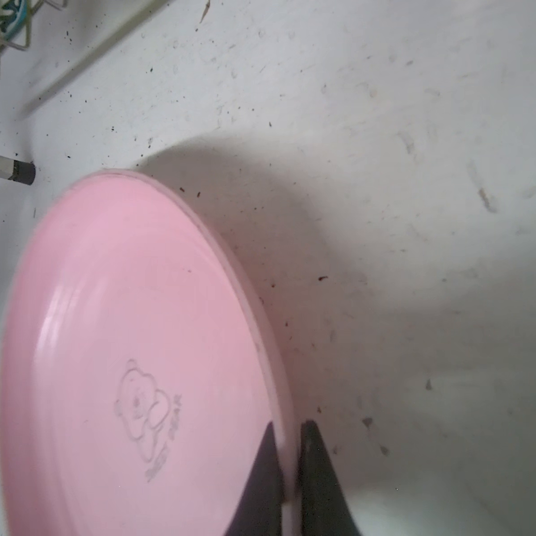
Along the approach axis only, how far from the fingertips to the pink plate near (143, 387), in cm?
4.4

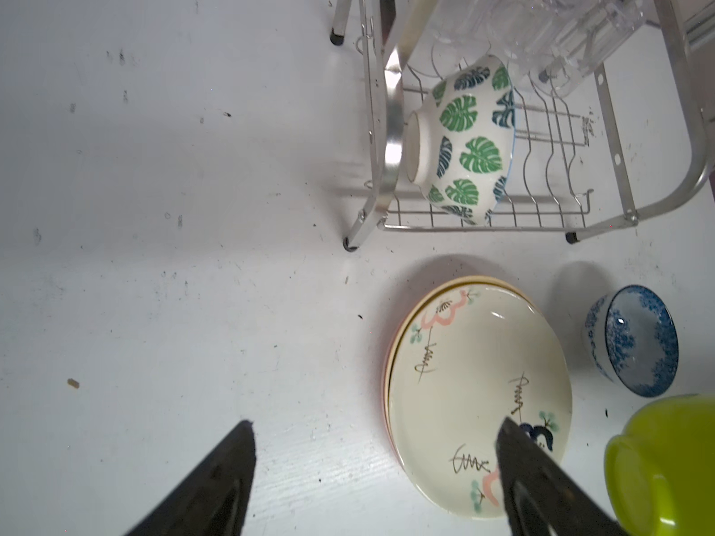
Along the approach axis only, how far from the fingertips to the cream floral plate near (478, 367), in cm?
16.8

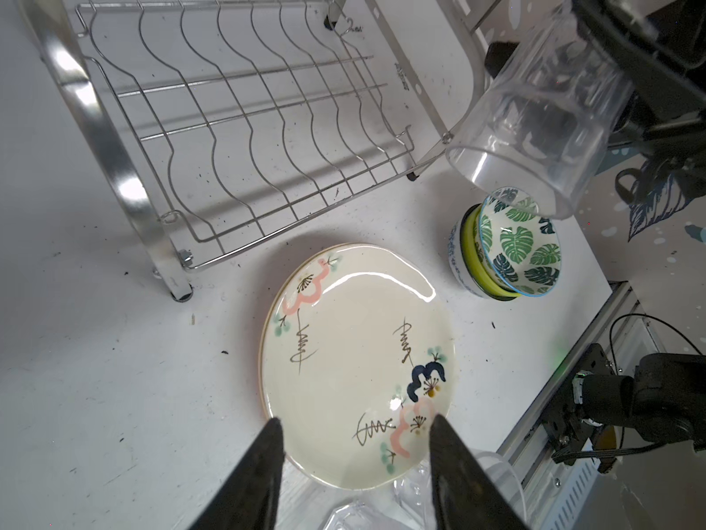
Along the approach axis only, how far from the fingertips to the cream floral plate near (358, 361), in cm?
15.1

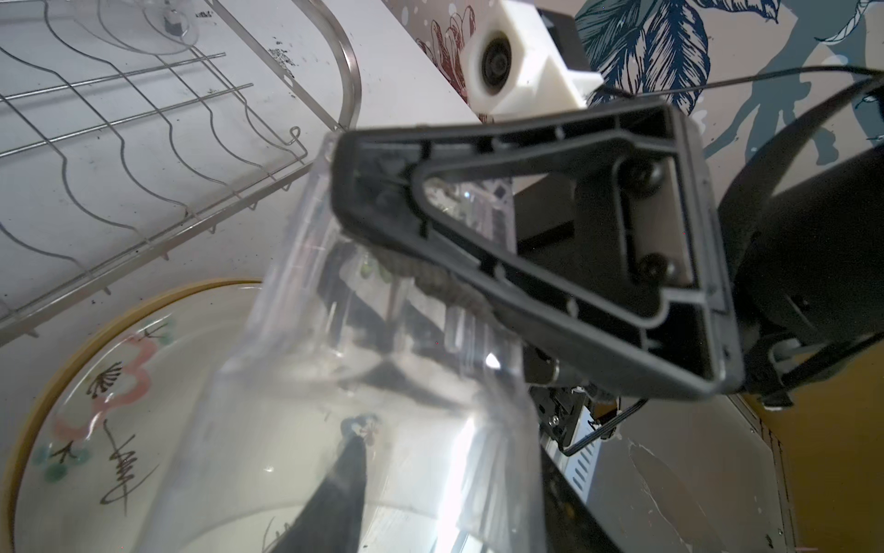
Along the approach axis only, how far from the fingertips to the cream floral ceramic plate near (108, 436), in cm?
6.1

